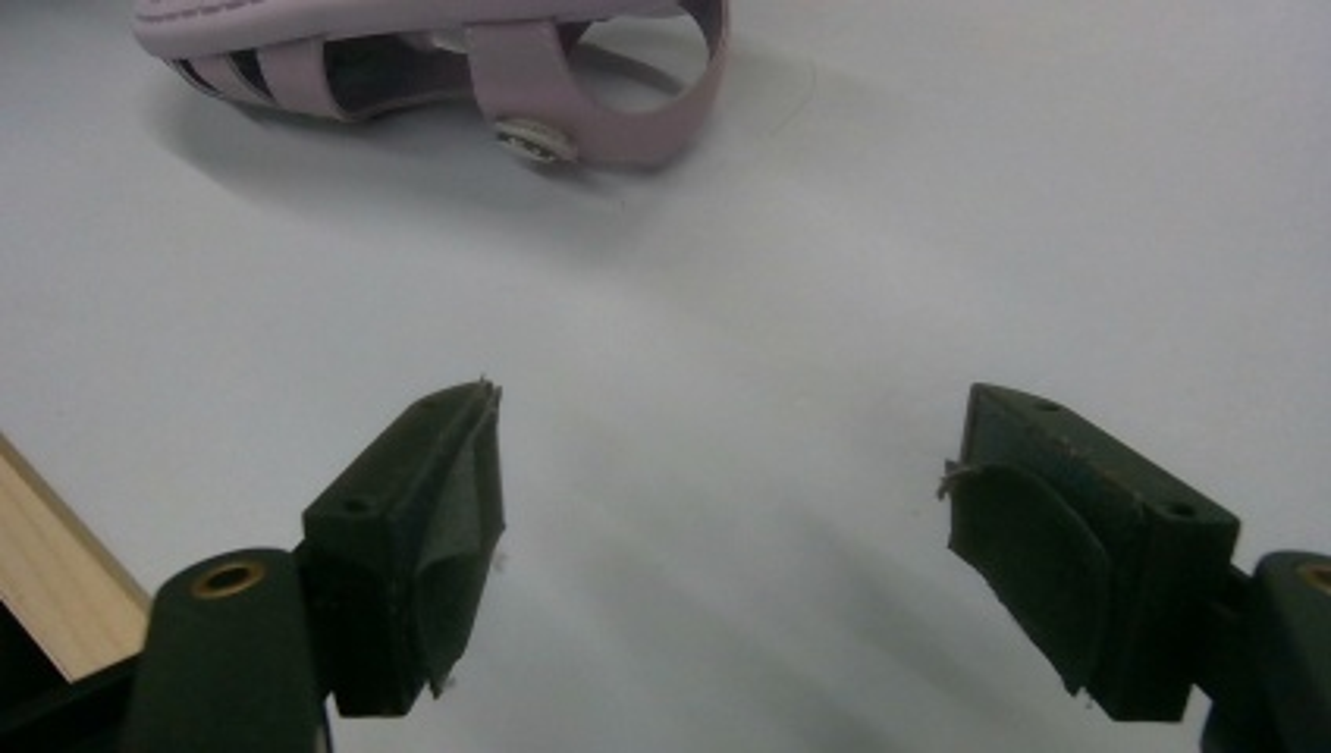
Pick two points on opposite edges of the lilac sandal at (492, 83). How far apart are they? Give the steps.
Actual size ≈ 14.1 cm
Opposite edges: (193, 83), (717, 83)
Size in the image = 717 − 193 = 524 px
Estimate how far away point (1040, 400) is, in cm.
8.8
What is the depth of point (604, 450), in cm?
14.1
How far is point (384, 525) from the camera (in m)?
0.063
